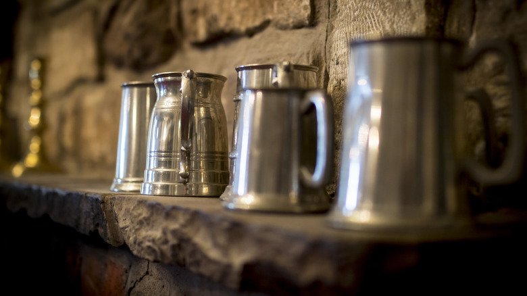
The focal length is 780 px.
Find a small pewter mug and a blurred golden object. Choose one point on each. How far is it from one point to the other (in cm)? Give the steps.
Small pewter mug: at (414, 136), depth ≈ 48.9 cm
Blurred golden object: at (35, 127), depth ≈ 114.0 cm
Offset across the image ≈ 42.9 cm
Depth offset = 114.0 − 48.9 = 65.1 cm
Distance = √(offset across the image² + depth offset²) = √(42.9² + 65.1²) = 78.0 cm
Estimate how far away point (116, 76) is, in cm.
95.4
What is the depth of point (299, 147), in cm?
53.7
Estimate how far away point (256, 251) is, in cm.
50.0
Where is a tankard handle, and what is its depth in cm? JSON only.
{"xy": [516, 120], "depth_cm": 49.6}
